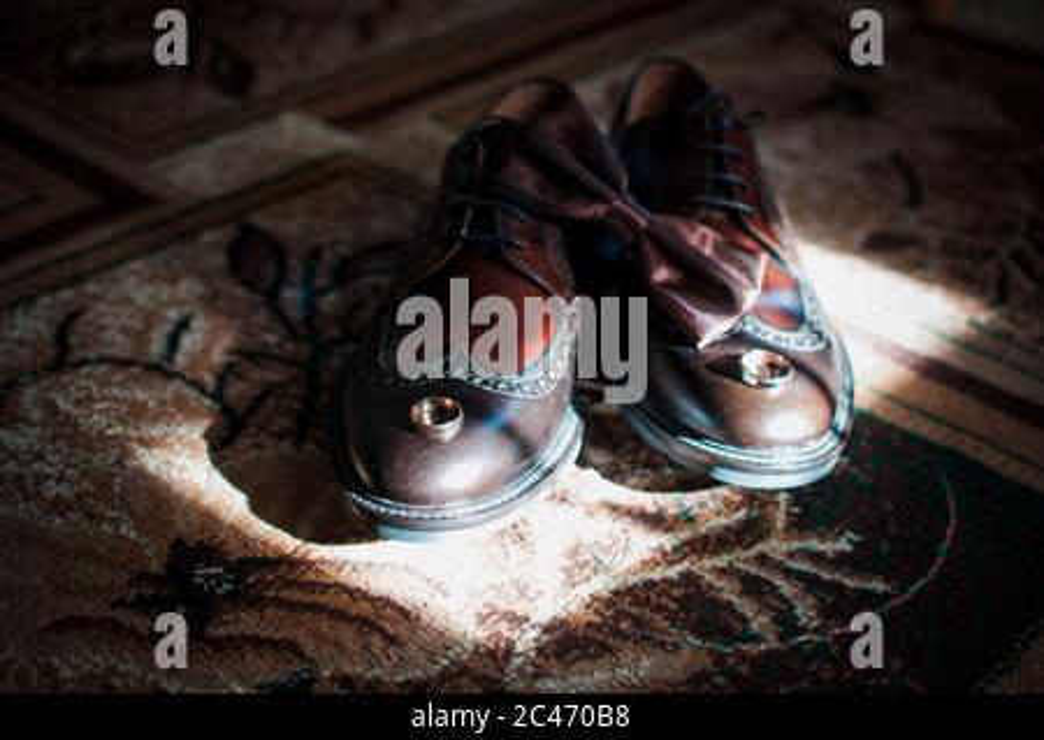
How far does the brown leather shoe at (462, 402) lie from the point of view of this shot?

Estimated at 68.3 cm.

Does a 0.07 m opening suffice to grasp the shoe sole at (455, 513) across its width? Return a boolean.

False

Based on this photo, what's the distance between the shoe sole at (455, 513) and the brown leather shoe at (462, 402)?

That's roughly 4.7 cm.

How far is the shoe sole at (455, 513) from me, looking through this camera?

About 66.7 cm.

